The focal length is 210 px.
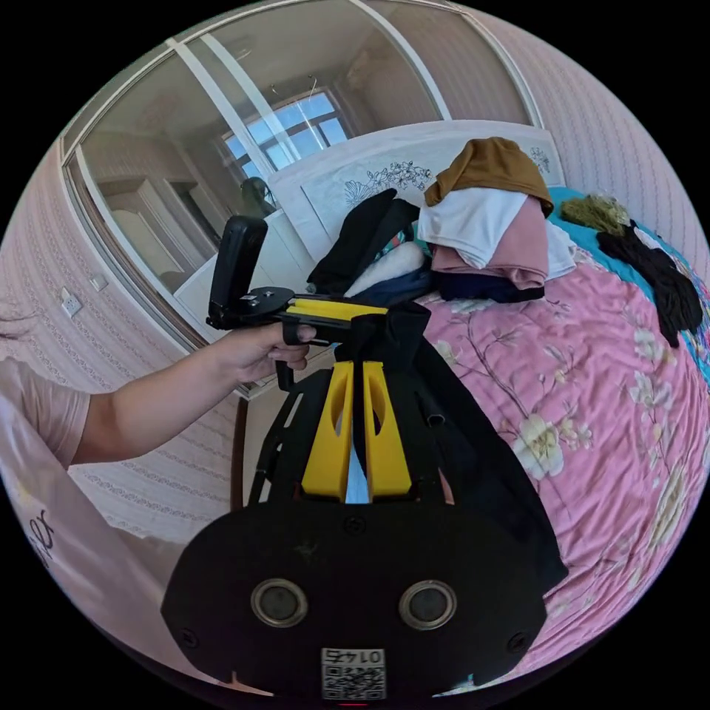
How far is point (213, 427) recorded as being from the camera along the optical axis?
1.22 metres

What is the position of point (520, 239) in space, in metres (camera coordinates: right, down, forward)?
(0.331, -0.241, 0.289)

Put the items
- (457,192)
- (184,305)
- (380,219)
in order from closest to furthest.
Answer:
1. (457,192)
2. (380,219)
3. (184,305)

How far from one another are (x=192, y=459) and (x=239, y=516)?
1381 millimetres

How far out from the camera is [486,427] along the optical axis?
30.2 cm

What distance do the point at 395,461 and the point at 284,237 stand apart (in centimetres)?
123.0

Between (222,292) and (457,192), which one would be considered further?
(457,192)

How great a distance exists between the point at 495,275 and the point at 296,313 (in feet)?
1.45

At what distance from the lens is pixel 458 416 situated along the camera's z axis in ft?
1.09

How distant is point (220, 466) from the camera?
1097mm

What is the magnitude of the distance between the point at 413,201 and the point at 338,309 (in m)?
1.01

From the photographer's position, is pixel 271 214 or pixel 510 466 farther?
pixel 271 214

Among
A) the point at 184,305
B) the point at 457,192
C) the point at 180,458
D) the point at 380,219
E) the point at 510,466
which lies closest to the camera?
the point at 510,466

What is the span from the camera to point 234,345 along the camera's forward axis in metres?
0.19

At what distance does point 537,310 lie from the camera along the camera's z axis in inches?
14.84

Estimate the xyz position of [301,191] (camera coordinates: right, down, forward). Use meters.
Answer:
(-0.231, -0.761, 0.735)

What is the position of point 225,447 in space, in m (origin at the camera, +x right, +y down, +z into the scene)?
(-0.896, 0.600, 1.239)

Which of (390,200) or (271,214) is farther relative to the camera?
(271,214)

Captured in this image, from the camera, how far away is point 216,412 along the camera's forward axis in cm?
132.3

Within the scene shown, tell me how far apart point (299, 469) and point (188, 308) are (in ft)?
5.15

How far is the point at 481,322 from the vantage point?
0.43m

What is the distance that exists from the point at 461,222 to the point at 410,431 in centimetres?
46.7

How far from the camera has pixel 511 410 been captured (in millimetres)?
296
